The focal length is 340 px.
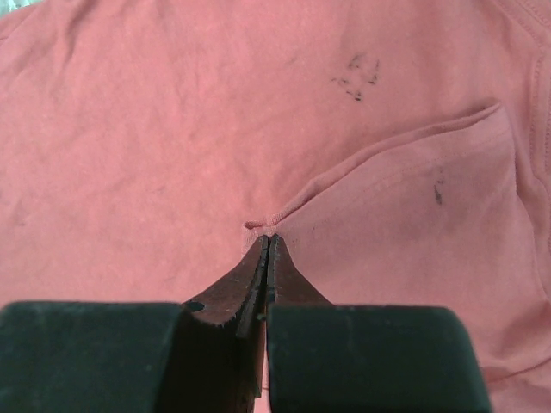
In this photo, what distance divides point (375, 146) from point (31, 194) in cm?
22.4

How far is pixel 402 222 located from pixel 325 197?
0.05 meters

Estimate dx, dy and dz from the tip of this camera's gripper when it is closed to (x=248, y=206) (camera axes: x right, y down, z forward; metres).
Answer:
(-0.016, -0.018, 0.066)

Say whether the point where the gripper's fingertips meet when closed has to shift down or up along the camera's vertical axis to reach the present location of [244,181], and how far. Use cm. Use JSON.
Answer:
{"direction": "up", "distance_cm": 3.3}

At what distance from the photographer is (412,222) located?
21.1 centimetres

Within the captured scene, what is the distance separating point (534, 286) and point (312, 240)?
0.478ft

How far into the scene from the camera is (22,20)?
0.21 meters

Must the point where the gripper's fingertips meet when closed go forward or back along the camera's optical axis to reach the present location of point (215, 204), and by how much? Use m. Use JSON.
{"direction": "forward", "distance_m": 0.067}

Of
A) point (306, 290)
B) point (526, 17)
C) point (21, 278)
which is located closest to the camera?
point (306, 290)

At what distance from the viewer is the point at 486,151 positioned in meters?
0.20

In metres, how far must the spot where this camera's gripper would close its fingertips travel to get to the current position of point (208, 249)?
0.08

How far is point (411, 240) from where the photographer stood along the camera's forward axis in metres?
0.21

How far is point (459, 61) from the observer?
0.661 ft

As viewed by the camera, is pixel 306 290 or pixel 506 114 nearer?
pixel 306 290

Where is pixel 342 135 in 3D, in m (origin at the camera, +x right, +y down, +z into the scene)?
(0.037, -0.043, 0.209)

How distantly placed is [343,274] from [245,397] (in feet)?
0.49

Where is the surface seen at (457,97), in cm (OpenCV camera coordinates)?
(10.6, -6.5, 20.4)

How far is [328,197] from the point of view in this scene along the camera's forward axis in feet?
0.68

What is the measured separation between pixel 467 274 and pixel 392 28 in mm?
160

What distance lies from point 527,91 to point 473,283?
0.12m

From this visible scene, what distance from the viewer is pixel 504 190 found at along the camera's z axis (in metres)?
0.20

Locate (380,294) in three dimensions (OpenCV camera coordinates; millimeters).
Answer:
(63, 58, 217)

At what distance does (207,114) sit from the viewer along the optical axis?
0.21m

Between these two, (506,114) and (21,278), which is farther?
(21,278)

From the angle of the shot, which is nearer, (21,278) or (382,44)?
(382,44)

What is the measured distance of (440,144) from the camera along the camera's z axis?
0.20 metres

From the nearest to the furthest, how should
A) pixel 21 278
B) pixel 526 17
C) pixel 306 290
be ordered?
1. pixel 306 290
2. pixel 526 17
3. pixel 21 278
